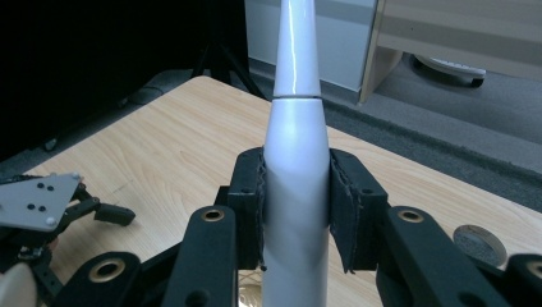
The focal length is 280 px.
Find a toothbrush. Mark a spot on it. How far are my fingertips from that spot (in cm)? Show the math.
Where the fingertips would meet: at (292, 174), depth ≈ 11.2 cm
Toothbrush: at (294, 166), depth ≈ 8.9 cm
Forward = object depth - fingertip depth = 8.9 - 11.2 = -2.3 cm
Right of the fingertips ≈ -0.1 cm
Down from the fingertips ≈ -0.4 cm
Distance = √(forward² + right² + down²) = √((-2.3)² + (-0.1)² + (-0.4)²) = 2.3 cm
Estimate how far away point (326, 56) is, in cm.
141.6
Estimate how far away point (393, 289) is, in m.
0.066
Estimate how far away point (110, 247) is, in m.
0.317
